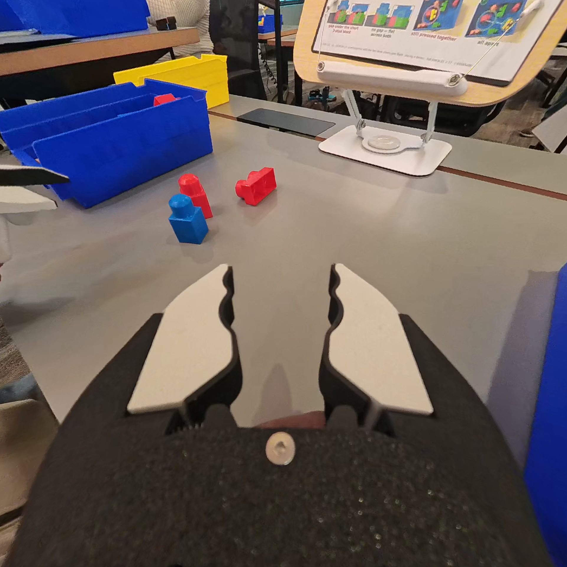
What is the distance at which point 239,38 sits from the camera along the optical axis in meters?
1.277

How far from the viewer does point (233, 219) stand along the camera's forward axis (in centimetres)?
35.2

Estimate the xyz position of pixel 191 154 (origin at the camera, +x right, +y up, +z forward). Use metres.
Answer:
(-0.182, 0.255, 0.471)

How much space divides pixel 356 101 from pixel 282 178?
2545 millimetres

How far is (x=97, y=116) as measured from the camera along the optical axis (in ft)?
1.574

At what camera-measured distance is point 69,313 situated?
0.255 m

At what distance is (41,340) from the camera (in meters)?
0.236

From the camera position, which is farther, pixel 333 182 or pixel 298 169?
pixel 298 169

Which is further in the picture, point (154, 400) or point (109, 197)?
point (109, 197)

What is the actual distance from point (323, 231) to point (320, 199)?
7.9 cm

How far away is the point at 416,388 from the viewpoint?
0.065 metres

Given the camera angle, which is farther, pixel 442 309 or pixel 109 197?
pixel 109 197

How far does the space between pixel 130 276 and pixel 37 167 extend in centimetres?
13.6

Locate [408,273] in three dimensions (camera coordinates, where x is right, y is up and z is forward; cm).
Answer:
(14.3, 1.2, 27.2)

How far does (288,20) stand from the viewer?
4408 mm

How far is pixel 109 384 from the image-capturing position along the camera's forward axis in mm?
66

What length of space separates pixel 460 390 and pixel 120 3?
3.796 feet

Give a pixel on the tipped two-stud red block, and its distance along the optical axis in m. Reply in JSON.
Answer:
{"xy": [255, 187], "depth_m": 0.366}
